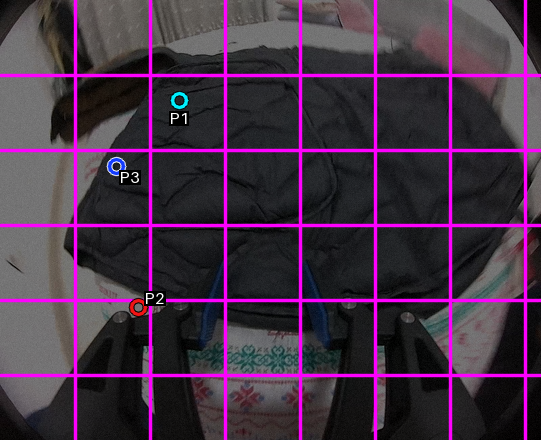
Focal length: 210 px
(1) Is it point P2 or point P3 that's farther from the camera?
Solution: point P3
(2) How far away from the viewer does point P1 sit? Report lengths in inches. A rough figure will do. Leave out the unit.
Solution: 9
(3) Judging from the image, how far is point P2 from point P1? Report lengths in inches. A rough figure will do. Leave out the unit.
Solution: 9
